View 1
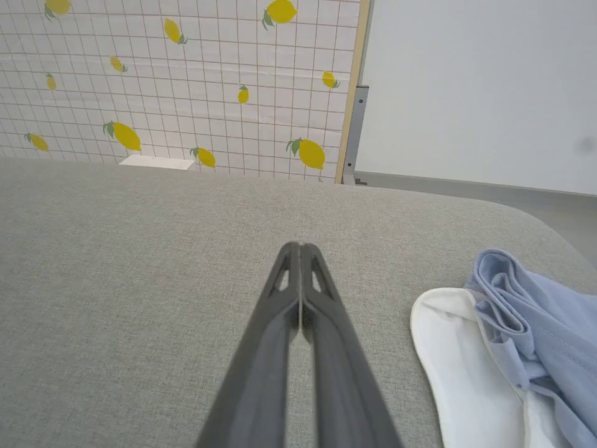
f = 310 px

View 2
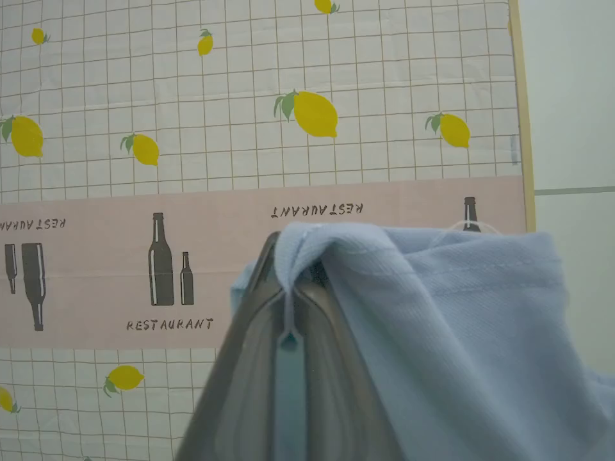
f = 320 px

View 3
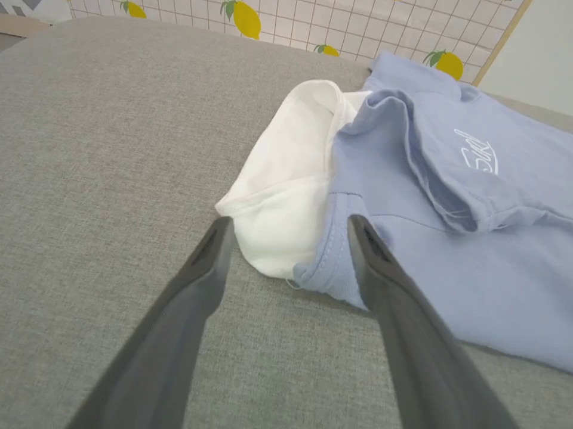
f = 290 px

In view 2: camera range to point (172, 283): 56 cm.
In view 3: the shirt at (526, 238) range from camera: 20 cm.
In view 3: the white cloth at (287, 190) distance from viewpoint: 17 cm.
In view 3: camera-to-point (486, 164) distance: 25 cm.
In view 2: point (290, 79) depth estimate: 56 cm.
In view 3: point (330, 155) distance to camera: 20 cm.
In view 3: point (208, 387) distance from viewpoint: 14 cm.
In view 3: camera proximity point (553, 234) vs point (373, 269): Point (373, 269).
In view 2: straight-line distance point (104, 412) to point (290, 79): 73 cm.
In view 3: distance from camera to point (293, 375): 14 cm.
